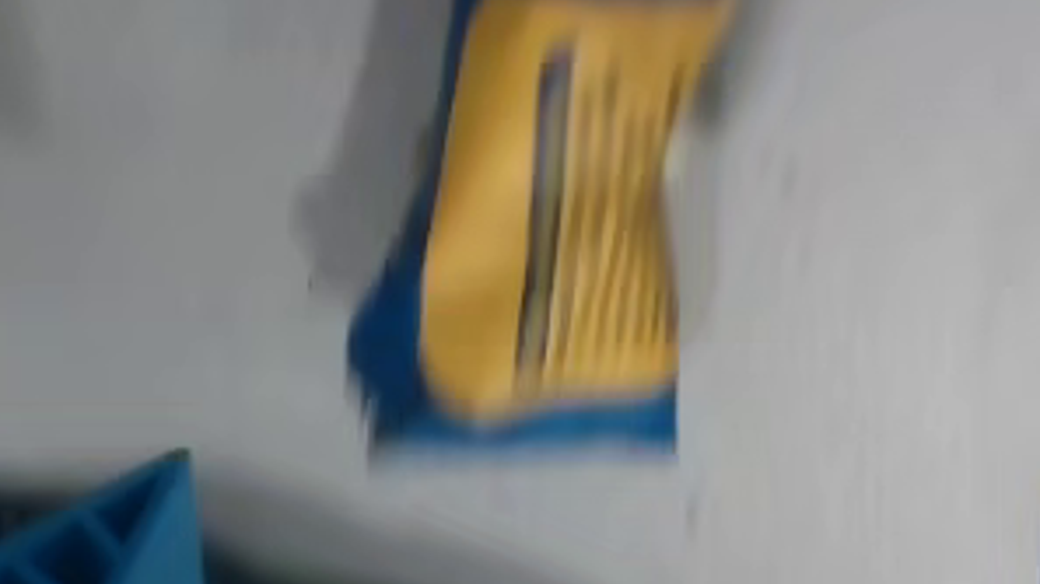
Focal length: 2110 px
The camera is 25.7 cm above the table.
